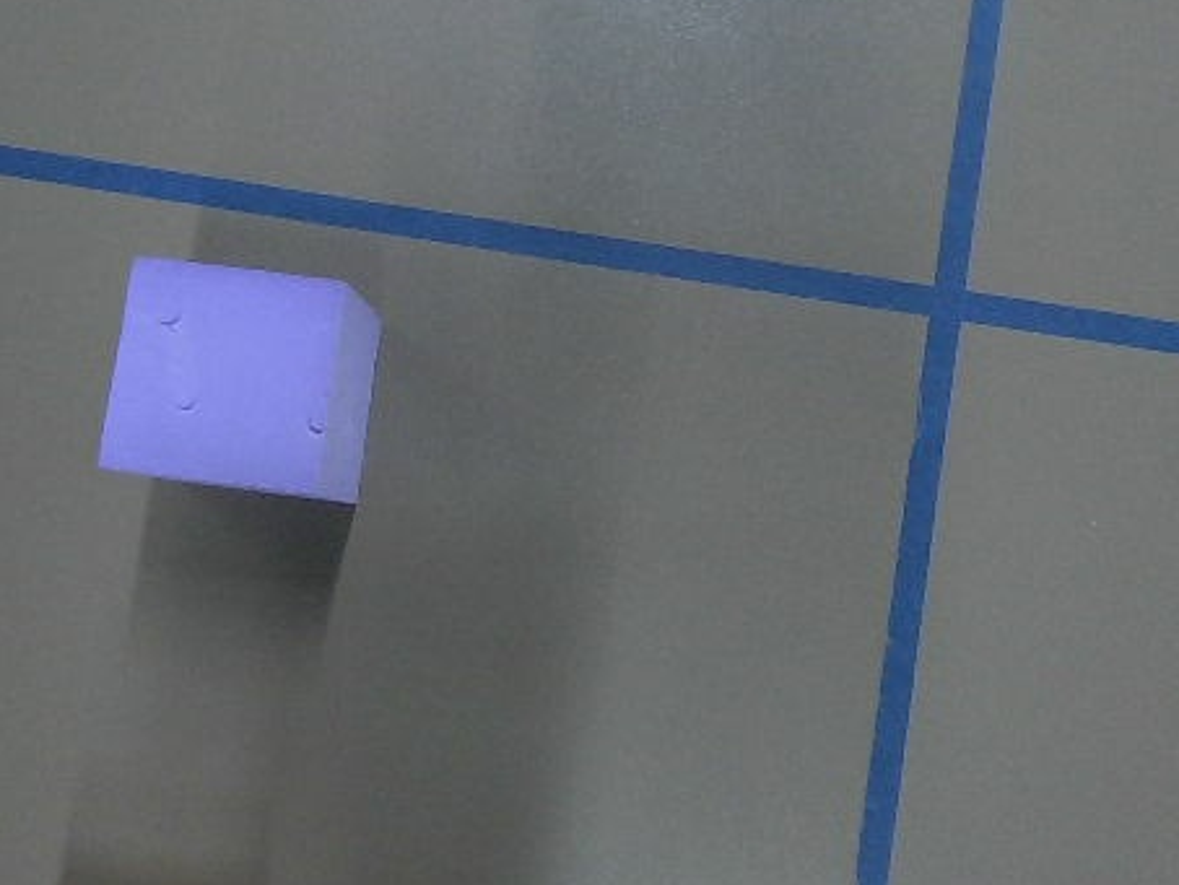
* **the purple block measured width:** 0.075 m
